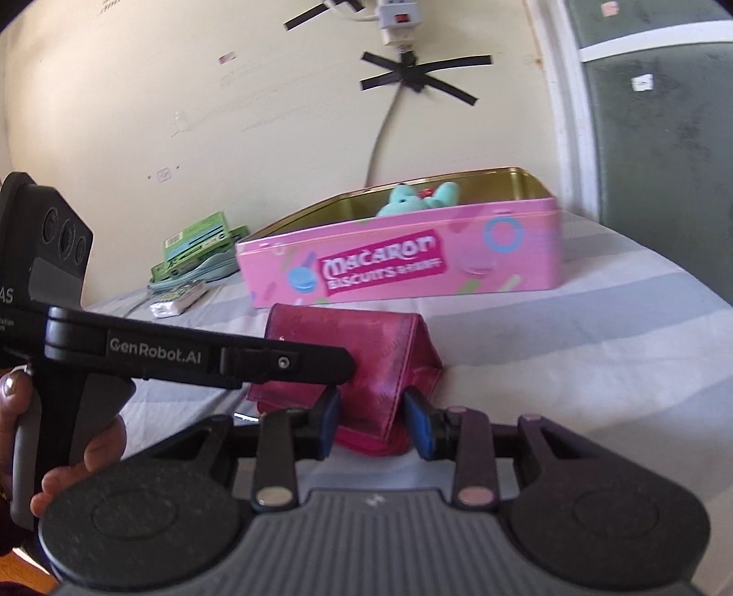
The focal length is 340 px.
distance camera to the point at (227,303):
37cm
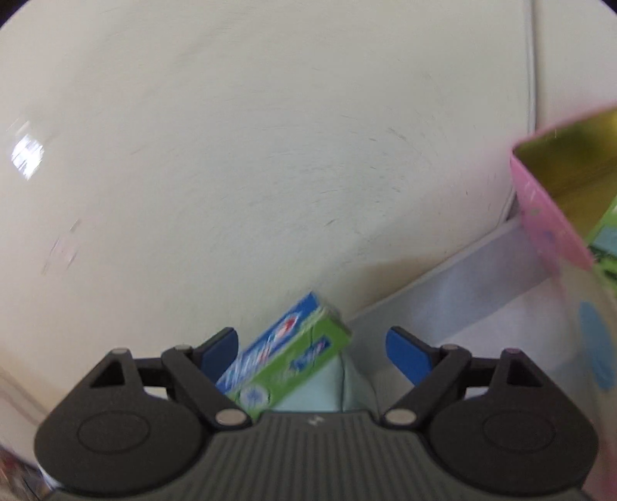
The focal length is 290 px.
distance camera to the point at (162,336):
22cm
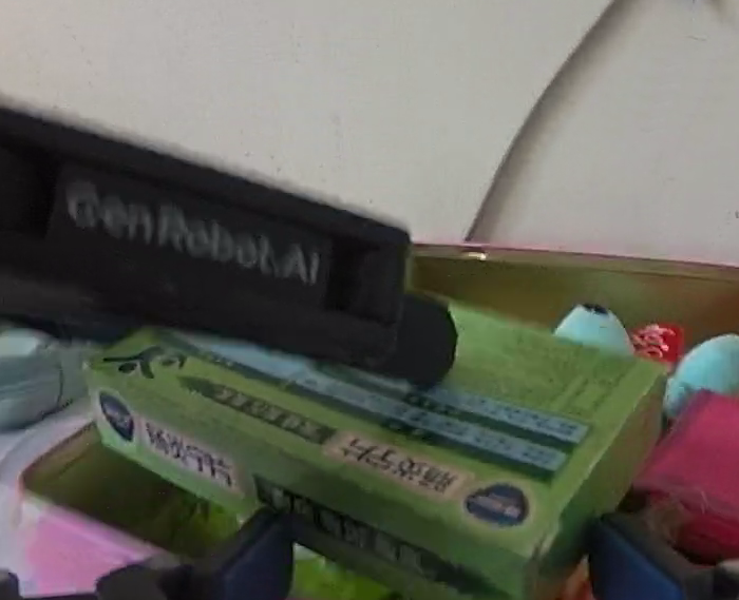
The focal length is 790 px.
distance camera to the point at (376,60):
42cm
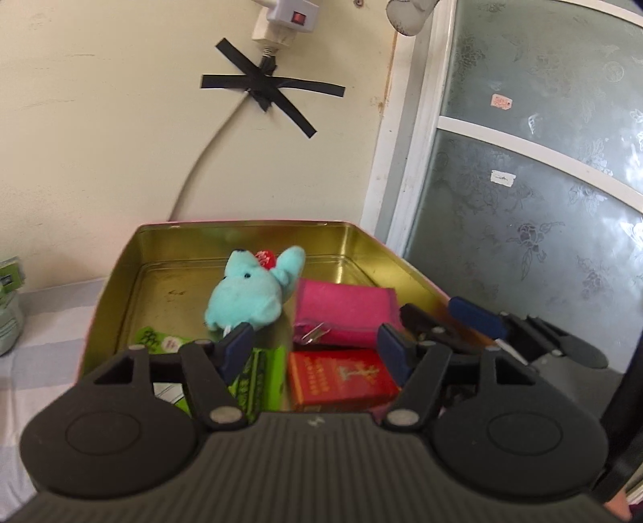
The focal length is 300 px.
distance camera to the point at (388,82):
47cm
